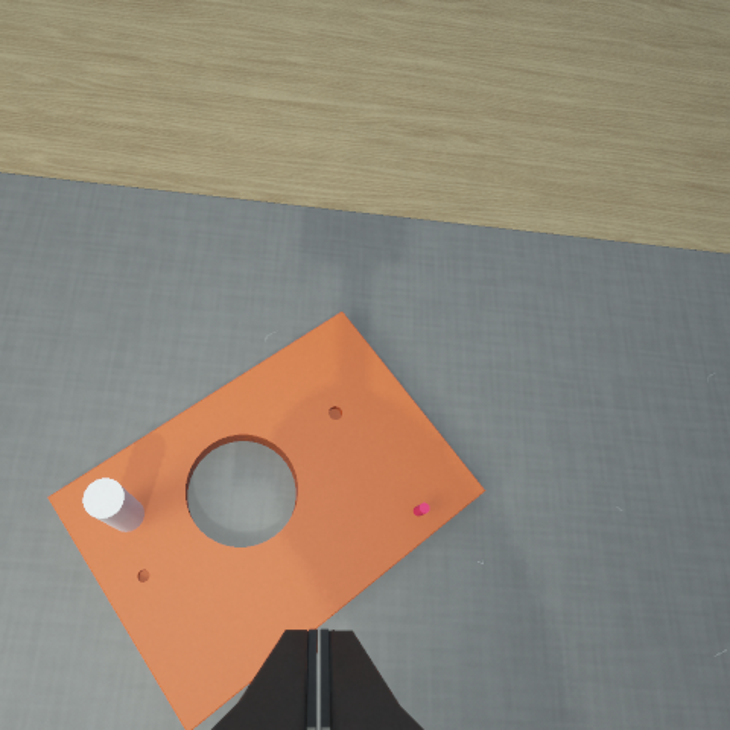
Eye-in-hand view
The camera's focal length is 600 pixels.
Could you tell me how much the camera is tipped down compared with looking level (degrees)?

66°.

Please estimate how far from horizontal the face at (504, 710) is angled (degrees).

0°.

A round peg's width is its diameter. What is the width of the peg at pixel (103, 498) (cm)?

1.4 centimetres.

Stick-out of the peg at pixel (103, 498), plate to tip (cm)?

4.6 centimetres.

